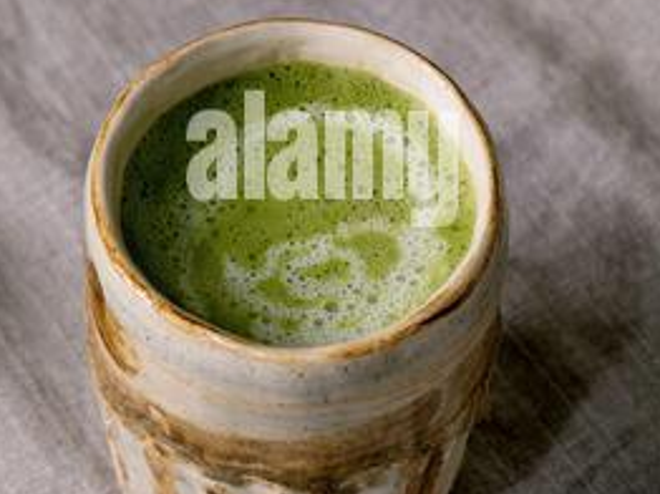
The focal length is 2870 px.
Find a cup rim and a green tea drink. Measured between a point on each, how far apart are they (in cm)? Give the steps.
Cup rim: pixel (293, 354), depth ~ 55.4 cm
Green tea drink: pixel (298, 230), depth ~ 59.1 cm
Difference across the image ~ 2.3 cm
Depth difference = 59.1 - 55.4 = 3.7 cm
Distance = sqrt(difference across the image**2 + depth difference**2) = sqrt(2.3**2 + 3.7**2) = 4.4 cm
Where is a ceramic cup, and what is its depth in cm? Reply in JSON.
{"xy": [288, 409], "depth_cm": 56.3}
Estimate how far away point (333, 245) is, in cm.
59.0
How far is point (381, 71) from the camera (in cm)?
60.9
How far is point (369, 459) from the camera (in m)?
0.584
